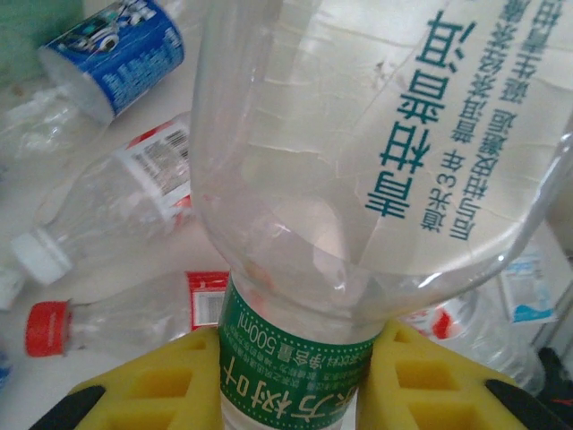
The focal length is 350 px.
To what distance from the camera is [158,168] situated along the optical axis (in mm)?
215

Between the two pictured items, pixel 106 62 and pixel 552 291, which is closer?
pixel 106 62

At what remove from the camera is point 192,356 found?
7.4cm

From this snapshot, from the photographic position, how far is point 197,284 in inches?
8.49

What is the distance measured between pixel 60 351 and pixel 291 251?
0.649 ft

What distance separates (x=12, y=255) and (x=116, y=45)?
0.151m

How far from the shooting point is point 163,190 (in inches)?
8.48

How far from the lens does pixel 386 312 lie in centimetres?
6.2

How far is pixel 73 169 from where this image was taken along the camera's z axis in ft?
0.818

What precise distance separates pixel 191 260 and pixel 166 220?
0.062m

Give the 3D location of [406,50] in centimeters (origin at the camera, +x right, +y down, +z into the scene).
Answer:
(1.6, -2.2, 4.8)

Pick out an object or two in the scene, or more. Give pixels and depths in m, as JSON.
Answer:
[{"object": "green-labelled bottle", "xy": [359, 161], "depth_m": 0.052}]

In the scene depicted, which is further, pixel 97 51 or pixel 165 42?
pixel 165 42

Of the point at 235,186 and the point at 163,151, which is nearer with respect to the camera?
the point at 235,186

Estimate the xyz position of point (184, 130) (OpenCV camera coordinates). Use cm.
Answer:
(-6.7, -5.5, 23.0)

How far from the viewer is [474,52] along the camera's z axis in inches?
1.83

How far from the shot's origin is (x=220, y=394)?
0.197ft
